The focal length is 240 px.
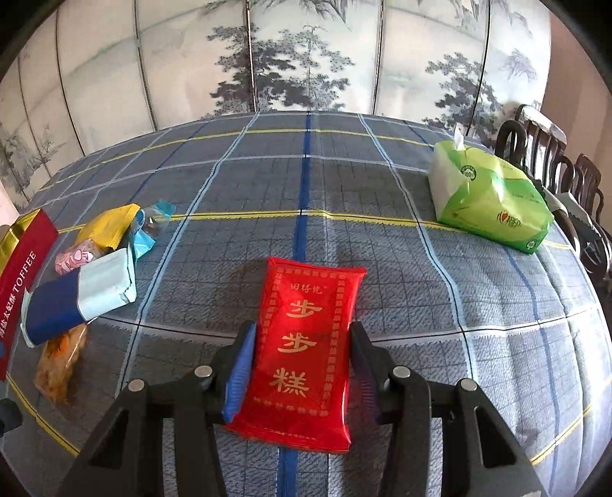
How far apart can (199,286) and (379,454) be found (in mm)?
145

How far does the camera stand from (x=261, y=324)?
0.12 meters

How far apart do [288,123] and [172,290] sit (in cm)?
34.2

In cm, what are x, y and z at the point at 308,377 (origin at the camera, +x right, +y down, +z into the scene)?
(0.3, 5.2, 10.0)

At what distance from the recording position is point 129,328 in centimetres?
12.3

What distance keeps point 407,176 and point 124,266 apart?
28.9cm

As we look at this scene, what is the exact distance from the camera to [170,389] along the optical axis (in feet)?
0.22

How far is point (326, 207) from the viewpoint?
19.5 centimetres

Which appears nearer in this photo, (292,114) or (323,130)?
(323,130)

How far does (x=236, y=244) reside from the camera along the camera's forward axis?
16.9 cm

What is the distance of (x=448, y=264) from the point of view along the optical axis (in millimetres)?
156

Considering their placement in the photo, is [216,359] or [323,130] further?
[323,130]

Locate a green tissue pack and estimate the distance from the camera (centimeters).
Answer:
(486, 199), 14.9 centimeters

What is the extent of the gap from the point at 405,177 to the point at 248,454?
0.28m

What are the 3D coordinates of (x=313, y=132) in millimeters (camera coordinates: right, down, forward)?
(18, -201, 319)

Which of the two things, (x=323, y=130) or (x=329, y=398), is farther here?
(x=323, y=130)

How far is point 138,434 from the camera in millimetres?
41

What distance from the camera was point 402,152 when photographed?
28.3 cm
